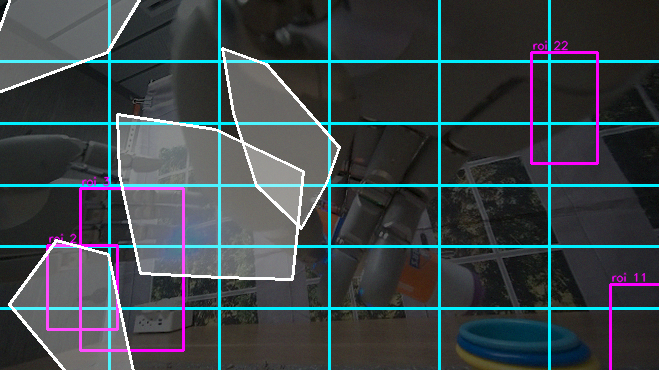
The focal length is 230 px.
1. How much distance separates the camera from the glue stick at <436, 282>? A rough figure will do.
5 inches, roughly.
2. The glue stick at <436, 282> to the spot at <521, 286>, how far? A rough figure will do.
Roughly 20 inches in a straight line.
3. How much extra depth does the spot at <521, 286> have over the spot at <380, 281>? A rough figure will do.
It's 15 inches farther away.
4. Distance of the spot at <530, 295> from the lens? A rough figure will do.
18 inches, roughly.
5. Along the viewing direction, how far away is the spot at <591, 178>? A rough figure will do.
That's 19 inches.
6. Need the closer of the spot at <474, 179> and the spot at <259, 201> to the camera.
I'd say the spot at <259, 201>.
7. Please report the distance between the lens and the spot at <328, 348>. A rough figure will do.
Roughly 14 inches.
